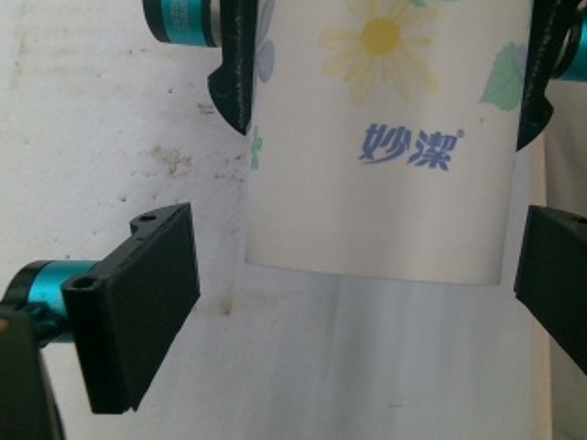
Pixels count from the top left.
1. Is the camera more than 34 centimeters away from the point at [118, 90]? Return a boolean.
false
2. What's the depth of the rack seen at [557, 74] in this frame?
There isn't a rack in this view.
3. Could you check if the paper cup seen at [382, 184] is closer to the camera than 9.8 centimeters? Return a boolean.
true
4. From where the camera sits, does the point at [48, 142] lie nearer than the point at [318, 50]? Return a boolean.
false
